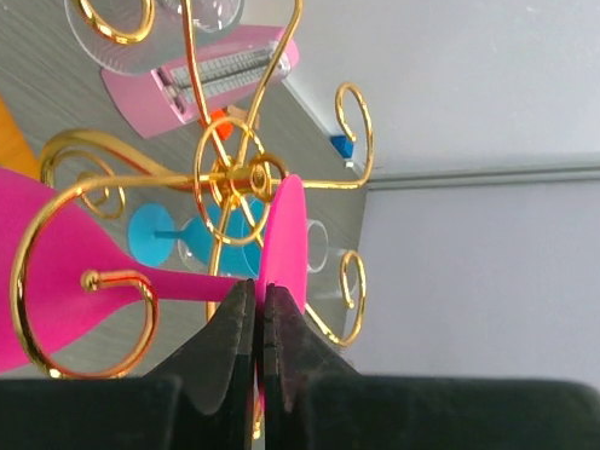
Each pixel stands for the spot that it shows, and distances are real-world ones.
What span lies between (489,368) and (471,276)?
0.575 feet

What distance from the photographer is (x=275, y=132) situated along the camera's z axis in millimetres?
853

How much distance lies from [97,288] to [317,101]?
33.09 inches

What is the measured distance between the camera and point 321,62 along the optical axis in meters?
0.854

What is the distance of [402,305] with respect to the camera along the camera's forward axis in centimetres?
107.7

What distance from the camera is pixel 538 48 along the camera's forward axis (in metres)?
0.750

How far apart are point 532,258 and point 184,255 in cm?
66.9

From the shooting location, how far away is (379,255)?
1.145m

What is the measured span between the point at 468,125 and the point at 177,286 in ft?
2.881

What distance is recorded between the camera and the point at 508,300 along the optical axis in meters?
0.987

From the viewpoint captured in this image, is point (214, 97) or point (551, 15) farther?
point (551, 15)

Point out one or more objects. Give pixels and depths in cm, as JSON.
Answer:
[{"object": "rack", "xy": [229, 176], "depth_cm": 22.0}]

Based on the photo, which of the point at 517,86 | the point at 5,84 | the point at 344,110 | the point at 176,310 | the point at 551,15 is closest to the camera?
the point at 5,84

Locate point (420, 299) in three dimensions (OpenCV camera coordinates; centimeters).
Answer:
(23.9, 14.8, 106.4)

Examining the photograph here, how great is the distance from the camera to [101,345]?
54.7 cm

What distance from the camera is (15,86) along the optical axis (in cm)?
46.4

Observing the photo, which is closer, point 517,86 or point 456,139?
point 517,86

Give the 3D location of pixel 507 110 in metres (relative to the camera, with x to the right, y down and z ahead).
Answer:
(0.345, -0.191, 0.894)
